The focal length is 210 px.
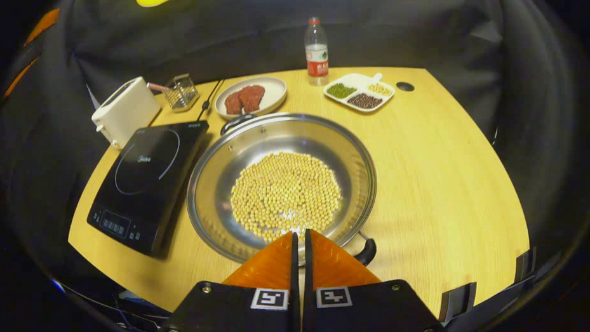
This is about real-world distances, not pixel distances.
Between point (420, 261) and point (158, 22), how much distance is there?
0.995 m

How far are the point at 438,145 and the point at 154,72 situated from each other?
3.209ft

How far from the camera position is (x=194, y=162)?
0.401 meters

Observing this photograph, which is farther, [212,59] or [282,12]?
[212,59]

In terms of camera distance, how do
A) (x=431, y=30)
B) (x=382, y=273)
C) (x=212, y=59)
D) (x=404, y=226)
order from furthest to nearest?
(x=212, y=59) > (x=431, y=30) > (x=404, y=226) > (x=382, y=273)

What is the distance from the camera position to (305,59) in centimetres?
60.5

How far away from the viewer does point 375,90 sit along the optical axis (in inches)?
18.48

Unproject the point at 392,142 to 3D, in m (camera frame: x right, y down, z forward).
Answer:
(0.194, -0.050, 0.369)

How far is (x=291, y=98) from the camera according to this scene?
52.7 centimetres

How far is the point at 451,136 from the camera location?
1.132ft

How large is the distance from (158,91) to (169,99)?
0.258 meters

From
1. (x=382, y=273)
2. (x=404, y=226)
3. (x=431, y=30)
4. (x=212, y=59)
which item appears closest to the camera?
(x=382, y=273)

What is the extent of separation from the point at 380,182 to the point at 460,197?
15.6cm

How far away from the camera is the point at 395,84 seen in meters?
0.499

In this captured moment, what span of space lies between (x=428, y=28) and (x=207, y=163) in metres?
0.762

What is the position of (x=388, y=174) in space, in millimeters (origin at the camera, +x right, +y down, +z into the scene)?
(161, 20, 325)

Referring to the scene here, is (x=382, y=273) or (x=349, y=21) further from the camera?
(x=349, y=21)

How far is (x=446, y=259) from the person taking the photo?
20.4 cm

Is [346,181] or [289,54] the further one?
[289,54]

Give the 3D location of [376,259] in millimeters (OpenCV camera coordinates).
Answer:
(111, 149, 239)

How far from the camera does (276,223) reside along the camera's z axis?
0.289 m

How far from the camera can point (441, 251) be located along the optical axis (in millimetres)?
215

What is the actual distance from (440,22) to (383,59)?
282 millimetres
